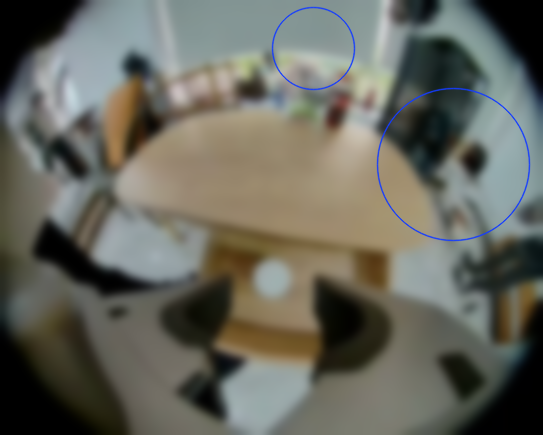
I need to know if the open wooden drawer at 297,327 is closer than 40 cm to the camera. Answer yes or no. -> yes
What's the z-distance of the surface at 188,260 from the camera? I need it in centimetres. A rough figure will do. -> 64
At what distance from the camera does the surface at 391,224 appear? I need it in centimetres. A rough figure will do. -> 17
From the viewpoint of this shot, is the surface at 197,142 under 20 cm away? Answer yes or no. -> no
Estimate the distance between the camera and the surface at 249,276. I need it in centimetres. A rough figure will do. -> 26
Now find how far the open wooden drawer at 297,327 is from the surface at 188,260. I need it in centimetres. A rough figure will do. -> 69
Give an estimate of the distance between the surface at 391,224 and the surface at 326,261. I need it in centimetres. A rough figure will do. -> 15
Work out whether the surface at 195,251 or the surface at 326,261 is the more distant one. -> surface at 195,251
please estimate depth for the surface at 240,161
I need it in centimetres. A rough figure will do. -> 25
